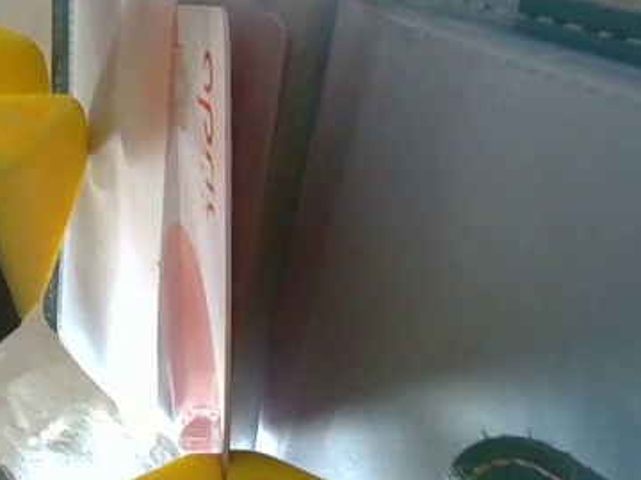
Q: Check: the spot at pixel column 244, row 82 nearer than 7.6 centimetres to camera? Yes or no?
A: No
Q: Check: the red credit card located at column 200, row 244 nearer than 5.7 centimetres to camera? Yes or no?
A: No
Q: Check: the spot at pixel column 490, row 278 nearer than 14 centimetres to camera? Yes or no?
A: Yes
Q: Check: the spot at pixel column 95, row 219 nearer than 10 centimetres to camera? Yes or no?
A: No
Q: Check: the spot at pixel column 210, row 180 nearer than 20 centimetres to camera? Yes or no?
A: Yes
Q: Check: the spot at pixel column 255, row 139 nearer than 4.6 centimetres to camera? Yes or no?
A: No
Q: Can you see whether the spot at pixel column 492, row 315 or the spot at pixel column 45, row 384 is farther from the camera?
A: spot at pixel column 45, row 384
